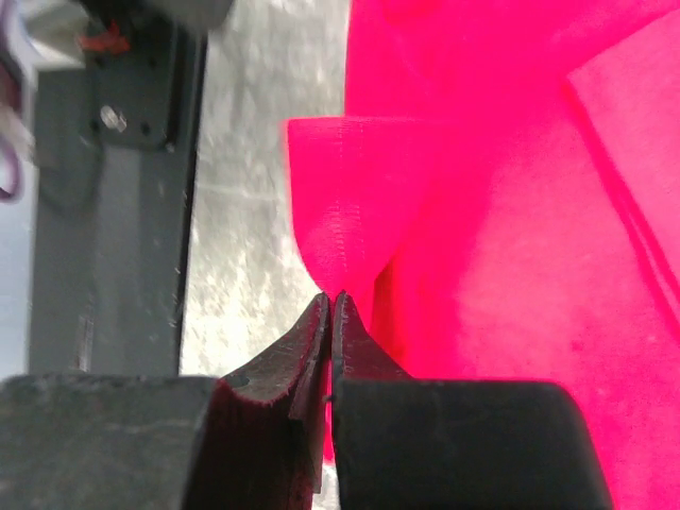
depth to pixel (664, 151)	18.5 centimetres.
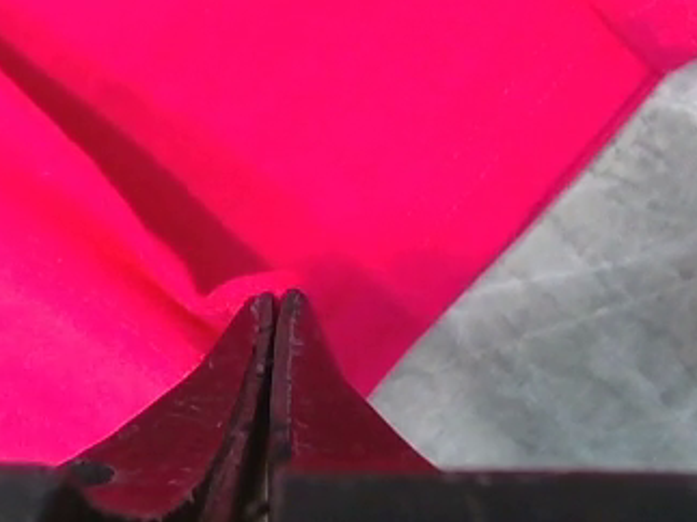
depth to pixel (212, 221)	17.9 centimetres.
